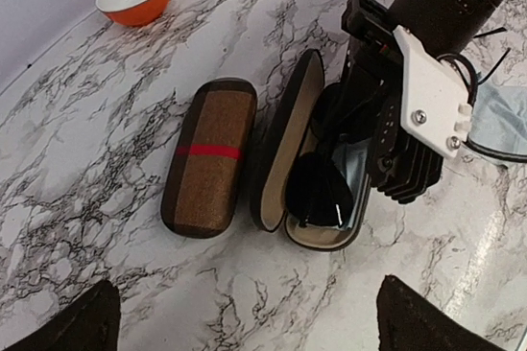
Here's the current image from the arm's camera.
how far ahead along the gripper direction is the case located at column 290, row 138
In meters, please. 0.150m.
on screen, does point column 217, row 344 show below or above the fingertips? Below.
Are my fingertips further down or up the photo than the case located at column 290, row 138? Down.
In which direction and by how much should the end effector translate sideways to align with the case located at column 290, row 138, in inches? Right 1.3in.
